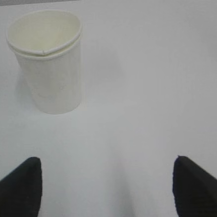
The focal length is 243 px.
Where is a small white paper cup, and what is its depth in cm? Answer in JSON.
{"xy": [47, 61], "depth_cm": 20.1}
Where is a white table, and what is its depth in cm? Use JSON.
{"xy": [167, 89], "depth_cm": 29.1}
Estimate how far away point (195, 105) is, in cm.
27.2
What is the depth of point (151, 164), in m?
0.22
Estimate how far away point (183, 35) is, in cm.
37.4
